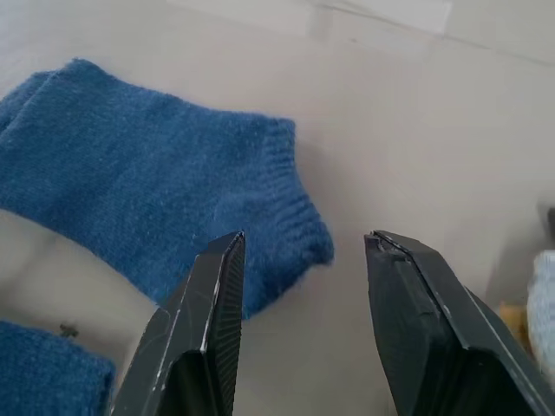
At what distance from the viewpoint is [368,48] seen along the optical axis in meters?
0.20

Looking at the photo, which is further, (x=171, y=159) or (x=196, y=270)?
(x=171, y=159)

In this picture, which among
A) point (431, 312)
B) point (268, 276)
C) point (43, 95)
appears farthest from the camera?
point (43, 95)

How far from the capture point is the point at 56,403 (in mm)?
101

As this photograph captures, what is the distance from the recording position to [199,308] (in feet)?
0.21

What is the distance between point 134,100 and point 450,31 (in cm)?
18.6

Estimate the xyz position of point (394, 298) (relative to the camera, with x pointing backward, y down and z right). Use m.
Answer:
(-0.073, 0.019, 0.026)

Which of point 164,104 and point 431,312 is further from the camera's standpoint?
point 164,104

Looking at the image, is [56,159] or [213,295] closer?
[213,295]

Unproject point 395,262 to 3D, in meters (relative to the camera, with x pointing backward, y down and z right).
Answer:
(-0.074, 0.012, 0.027)

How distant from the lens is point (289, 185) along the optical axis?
0.13 metres

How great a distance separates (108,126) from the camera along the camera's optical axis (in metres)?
0.16

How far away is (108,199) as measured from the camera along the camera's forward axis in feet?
0.45

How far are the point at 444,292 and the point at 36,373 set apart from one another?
119 mm

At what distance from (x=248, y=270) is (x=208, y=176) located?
0.05 meters

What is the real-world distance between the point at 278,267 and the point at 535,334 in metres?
0.08

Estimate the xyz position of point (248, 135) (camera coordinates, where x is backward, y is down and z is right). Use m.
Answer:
(-0.148, -0.031, -0.011)

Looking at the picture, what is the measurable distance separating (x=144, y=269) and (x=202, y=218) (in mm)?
28

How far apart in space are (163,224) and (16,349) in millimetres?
61

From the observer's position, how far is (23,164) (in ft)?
0.47

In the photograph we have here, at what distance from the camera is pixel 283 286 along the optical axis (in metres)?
0.11

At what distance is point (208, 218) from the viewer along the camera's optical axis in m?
0.13

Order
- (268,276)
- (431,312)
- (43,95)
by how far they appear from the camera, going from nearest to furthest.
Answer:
(431,312) < (268,276) < (43,95)
